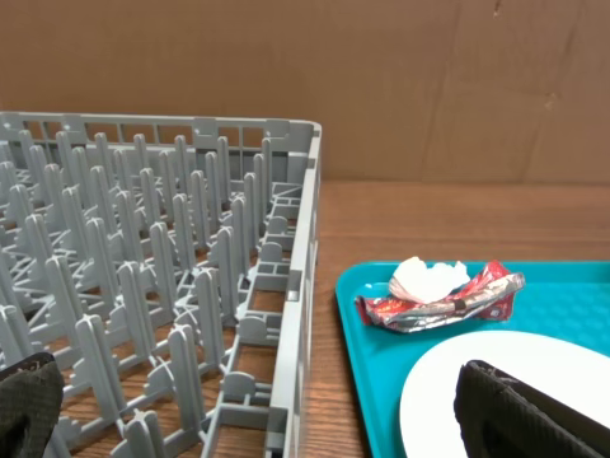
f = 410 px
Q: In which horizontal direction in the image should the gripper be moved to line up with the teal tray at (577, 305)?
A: Right.
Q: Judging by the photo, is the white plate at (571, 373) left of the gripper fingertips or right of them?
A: Right.
